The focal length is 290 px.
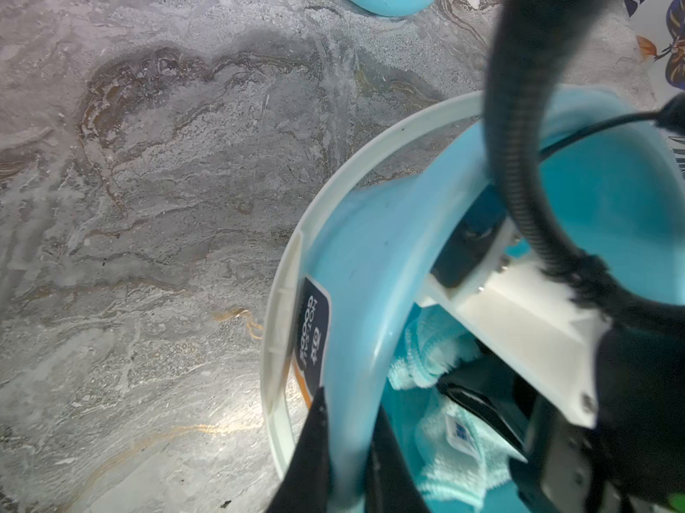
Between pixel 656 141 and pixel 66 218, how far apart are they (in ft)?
1.177

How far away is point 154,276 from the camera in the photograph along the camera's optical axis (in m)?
0.235

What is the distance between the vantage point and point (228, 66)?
254 millimetres

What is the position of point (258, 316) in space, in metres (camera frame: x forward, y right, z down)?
(0.254, -0.072, 0.049)

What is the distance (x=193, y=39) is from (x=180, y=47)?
0.043ft

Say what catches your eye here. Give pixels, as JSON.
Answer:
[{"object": "pale mint cloth", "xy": [456, 461]}]

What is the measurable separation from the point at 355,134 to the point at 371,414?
26.4 cm

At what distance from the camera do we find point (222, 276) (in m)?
0.248

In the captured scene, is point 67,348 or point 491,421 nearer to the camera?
point 491,421

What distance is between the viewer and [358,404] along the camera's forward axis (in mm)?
73

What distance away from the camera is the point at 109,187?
22.7cm

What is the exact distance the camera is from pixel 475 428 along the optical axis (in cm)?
18.2

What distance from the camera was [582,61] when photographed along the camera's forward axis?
396mm

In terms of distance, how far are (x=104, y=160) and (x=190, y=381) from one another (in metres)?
0.177

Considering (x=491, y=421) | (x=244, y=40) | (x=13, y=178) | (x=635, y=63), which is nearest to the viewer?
(x=491, y=421)

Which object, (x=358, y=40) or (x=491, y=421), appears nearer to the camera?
(x=491, y=421)

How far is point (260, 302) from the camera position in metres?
0.255

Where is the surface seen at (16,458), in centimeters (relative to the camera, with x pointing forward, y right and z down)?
(21.1, -22.7, 13.2)
